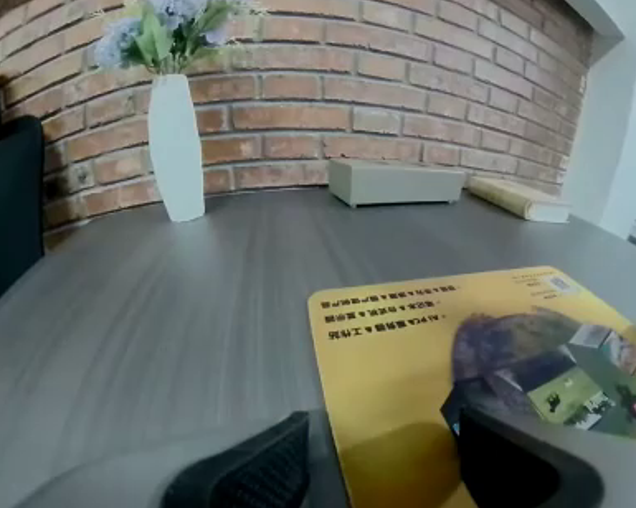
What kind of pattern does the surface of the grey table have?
Streaky wood grain
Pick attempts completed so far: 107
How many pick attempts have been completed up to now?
So far, 107 pick attempts have been completed.
which is deeper pixel (230, 170) or the tall white vase at (177, 149)
Pixel (230, 170)
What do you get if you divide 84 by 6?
Dividing 84 by 6 gives 14.
Less than 24 inches from the camera: is that where pixel (172, 160) is?
Yes
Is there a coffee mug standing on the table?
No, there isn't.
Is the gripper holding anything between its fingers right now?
No, its fingers are open with nothing gripped between them.
Depth estimate for pixel (372, 358), please. I need it in inches.
5.2 inches
Is pixel (517, 94) out past 10 inches from the camera?
Yes
